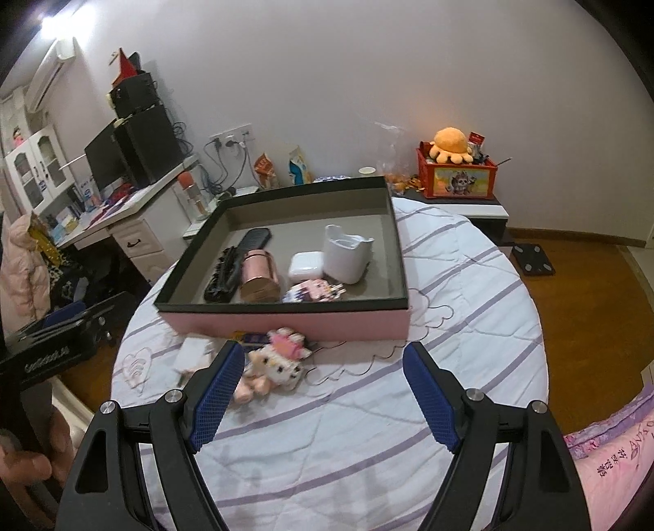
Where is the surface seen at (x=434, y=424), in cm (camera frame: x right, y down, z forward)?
(4.1, 5.3, 7.5)

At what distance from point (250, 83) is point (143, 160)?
0.61 m

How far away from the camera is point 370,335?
23.0 centimetres

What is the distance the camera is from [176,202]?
1049 millimetres

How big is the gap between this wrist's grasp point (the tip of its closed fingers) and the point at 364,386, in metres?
0.10

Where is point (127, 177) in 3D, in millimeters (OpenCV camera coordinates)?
(-1249, -659, 1158)

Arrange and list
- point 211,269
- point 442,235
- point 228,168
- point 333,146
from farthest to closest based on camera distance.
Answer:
point 228,168 > point 333,146 > point 211,269 > point 442,235

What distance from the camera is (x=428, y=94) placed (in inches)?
31.58

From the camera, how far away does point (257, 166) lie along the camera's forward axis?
107.7 centimetres

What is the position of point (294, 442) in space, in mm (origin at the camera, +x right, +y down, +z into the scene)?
(-23, 136, 179)

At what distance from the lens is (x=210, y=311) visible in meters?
0.24

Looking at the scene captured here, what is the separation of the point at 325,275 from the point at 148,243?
40.82 inches

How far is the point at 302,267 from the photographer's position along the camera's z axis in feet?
0.96

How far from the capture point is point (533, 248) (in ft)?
3.67

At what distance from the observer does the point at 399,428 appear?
6.69 inches

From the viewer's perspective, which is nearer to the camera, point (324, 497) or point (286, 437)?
point (324, 497)

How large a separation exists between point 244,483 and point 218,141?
138.1 centimetres

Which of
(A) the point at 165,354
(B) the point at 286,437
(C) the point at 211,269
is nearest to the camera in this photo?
(B) the point at 286,437

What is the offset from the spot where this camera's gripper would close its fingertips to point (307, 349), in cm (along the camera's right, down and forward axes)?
(-1.5, 2.6, 9.2)

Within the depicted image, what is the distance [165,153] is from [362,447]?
1.37 meters

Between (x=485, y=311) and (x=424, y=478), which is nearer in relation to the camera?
(x=424, y=478)

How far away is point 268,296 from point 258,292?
0.01 metres

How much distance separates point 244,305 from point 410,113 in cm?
110.8

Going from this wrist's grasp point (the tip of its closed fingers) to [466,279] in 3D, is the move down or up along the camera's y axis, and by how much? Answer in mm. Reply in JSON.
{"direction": "up", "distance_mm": 38}

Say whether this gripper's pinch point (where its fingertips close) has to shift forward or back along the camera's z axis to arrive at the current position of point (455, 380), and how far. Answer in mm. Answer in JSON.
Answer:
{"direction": "back", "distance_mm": 50}

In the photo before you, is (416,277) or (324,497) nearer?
(324,497)

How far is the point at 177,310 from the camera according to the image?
0.25 metres
